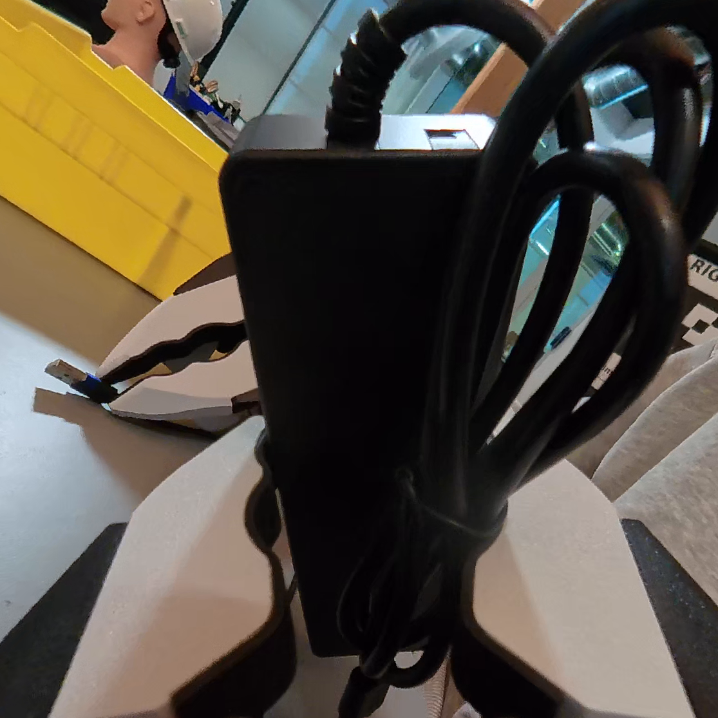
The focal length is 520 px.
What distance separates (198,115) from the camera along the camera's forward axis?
163.2cm

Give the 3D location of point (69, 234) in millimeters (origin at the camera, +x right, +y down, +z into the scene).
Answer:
(-199, -79, 393)

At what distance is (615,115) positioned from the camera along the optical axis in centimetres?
434.2

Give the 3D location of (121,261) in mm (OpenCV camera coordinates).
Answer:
(-171, -63, 404)

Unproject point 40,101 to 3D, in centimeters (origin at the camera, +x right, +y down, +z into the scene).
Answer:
(-19.1, -14.7, 35.8)

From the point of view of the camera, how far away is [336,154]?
0.273 ft

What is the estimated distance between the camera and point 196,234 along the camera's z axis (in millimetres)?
399

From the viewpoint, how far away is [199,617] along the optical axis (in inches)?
2.72

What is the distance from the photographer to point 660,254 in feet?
0.208

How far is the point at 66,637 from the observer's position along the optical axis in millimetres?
67

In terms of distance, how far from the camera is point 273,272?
3.63 inches

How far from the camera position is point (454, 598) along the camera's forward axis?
0.093 metres
